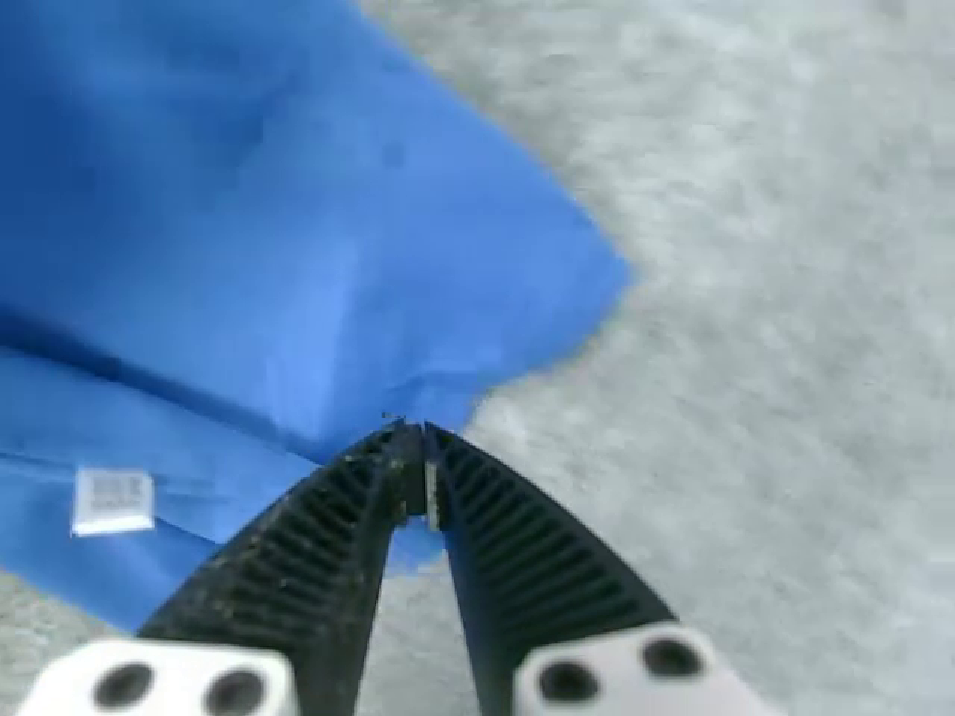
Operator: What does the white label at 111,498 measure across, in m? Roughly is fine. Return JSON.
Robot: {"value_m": 0.02}
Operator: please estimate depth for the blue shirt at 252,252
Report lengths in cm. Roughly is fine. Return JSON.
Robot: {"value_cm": 18}
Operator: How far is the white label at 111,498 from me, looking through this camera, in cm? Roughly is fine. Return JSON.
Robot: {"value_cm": 19}
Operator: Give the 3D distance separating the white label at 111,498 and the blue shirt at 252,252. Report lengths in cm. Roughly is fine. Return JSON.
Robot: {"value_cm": 8}
